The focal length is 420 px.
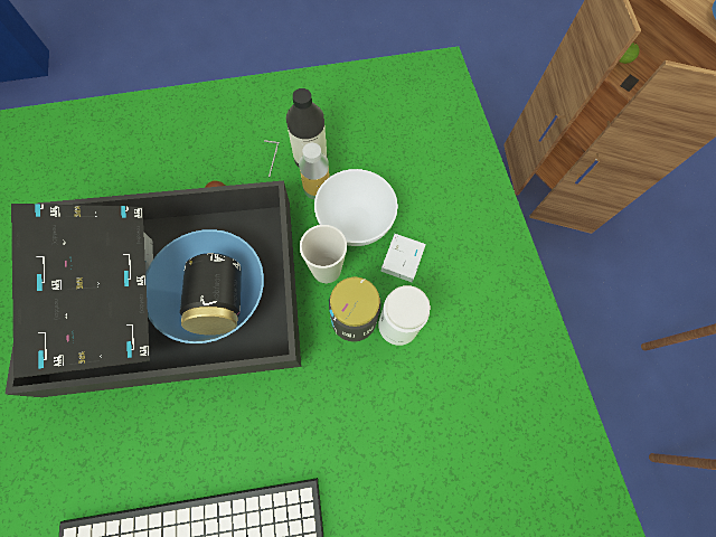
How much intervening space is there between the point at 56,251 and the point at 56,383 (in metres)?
0.188

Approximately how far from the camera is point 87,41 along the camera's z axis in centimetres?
200.6

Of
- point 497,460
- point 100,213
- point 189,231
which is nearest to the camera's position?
point 100,213

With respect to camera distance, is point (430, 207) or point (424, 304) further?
point (430, 207)

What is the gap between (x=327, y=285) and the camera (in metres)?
0.719

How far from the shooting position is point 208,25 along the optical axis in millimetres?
2061

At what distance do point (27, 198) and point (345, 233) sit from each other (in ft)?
1.919

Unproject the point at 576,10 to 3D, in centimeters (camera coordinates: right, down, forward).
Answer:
(112.5, -132.7, 215.2)

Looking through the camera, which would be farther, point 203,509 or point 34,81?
point 34,81

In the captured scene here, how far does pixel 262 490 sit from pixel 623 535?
521mm

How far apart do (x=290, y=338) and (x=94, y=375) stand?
1.064 feet

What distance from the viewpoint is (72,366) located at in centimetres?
53.5

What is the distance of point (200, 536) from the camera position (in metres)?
0.575

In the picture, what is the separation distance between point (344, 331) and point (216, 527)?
12.55 inches

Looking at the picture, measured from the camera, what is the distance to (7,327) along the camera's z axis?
682 mm

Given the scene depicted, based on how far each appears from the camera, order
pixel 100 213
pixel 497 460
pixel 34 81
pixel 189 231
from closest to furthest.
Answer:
pixel 100 213
pixel 497 460
pixel 189 231
pixel 34 81

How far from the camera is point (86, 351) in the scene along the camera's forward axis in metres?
0.544

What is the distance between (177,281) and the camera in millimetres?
697

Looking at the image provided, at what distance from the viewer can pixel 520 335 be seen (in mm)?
697

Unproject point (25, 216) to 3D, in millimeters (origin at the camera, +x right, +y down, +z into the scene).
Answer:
(-424, -66, 534)

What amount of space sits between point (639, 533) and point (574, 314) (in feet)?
3.585

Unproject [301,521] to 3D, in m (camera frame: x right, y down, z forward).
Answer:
(-0.079, 0.354, 0.584)
